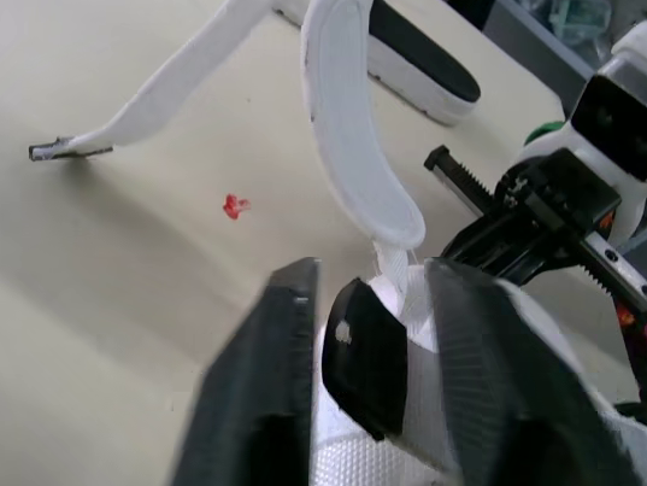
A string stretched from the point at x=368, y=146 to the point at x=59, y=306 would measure 100 millimeters.
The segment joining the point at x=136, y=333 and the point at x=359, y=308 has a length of 85 millimeters.
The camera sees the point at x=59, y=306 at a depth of 138 millimeters.
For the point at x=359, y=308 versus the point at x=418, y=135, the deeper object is the point at x=418, y=135.
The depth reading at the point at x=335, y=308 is 94 millimeters.
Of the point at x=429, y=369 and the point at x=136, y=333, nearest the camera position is the point at x=429, y=369.
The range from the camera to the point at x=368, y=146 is 132 millimeters.
